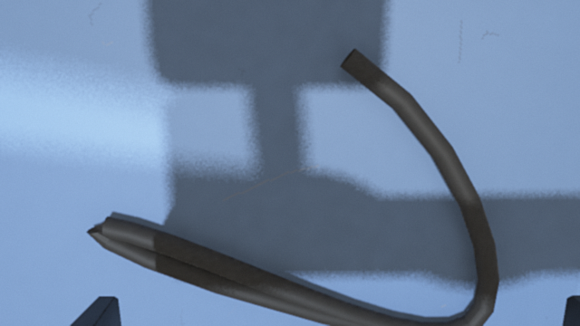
How far must the arm move sideways so the gripper is aligned with the point at column 25, row 312 (centimetres)? Positive means right. Answer: -9.6
What is the remaining forward travel for the fingers to reach the point at column 65, row 216 (centimetres)? Answer: 3.1
Determine if the end effector, advanced 7 centimeters along its pointing direction, would still be short of the point at column 25, row 312. Answer: no
What lateral offset do the fingertips have to make up to be aligned with the point at column 38, row 90 (centimetres)? Positive means right. Answer: -8.2
Left/right offset of the point at column 65, row 216 with respect to the end effector (centimetres)? Use signs: + is right. Answer: -8.0
My camera shows the point at column 65, row 216; should I move up or down in this frame to point straight at it? Answer: up
